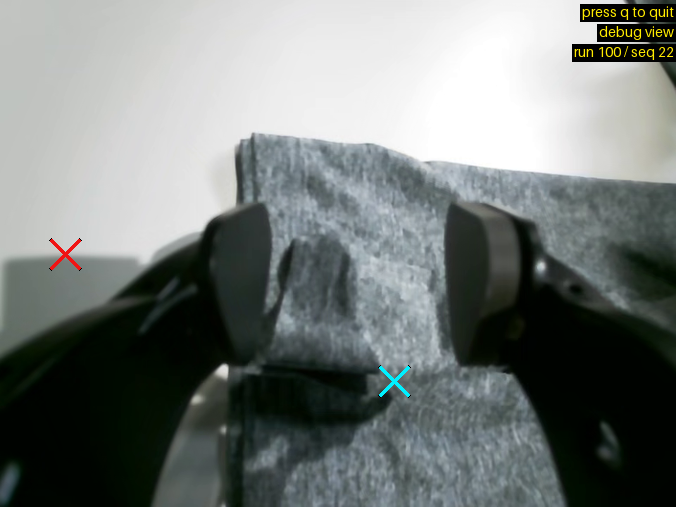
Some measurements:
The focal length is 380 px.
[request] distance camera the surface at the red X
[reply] About 0.169 m
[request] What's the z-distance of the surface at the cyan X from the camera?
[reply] About 0.178 m
